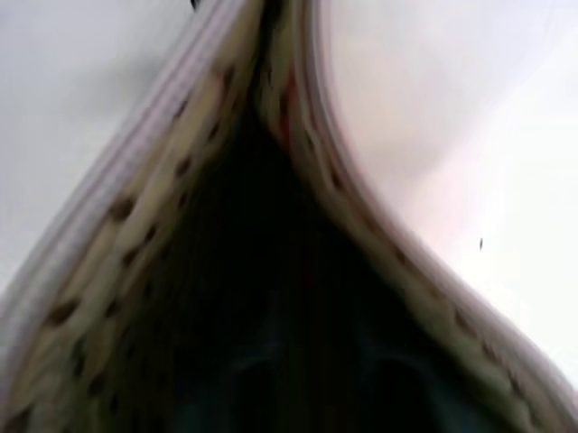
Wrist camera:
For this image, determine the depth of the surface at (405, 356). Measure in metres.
Around 0.056 metres
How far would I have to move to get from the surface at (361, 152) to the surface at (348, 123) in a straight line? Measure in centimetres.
Around 1.5 centimetres
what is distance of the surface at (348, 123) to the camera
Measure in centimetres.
Around 17.0 centimetres
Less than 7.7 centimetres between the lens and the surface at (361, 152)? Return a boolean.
False
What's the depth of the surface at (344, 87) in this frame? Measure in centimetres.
Around 17.6 centimetres
